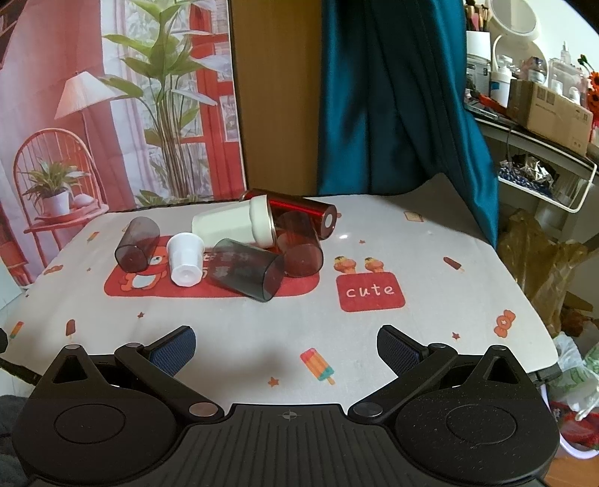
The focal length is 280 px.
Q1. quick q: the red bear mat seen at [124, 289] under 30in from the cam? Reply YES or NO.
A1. YES

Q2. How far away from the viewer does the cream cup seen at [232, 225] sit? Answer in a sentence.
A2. That's 16.8in.

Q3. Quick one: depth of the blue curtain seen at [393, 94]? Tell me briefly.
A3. 16.0in, roughly.

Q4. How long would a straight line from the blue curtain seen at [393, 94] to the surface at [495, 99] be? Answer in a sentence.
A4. I'd say 17.2in.

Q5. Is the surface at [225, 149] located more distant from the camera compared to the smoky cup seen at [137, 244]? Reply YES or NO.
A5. YES

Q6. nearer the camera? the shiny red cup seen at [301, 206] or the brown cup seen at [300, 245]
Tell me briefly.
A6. The brown cup, I think.

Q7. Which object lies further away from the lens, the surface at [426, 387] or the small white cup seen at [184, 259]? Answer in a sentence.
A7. That's the small white cup seen at [184, 259].

